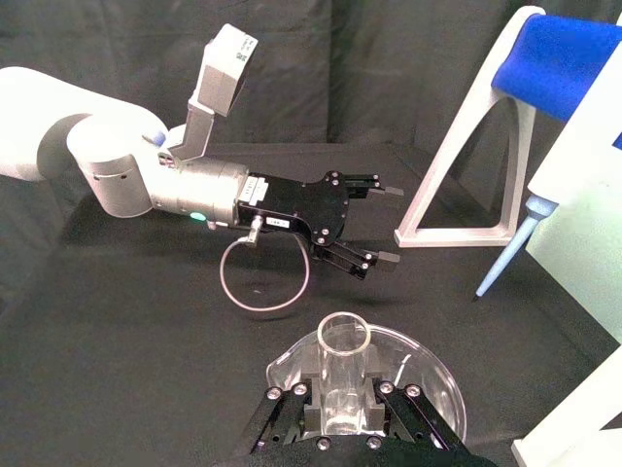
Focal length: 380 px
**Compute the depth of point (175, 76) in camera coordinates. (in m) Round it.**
0.68

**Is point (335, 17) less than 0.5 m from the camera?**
no

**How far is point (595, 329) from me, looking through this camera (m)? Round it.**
0.40

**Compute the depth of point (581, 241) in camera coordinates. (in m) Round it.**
0.75

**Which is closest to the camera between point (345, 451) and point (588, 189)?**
point (345, 451)

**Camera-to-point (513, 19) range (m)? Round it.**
0.37

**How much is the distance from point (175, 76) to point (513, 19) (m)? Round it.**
0.54

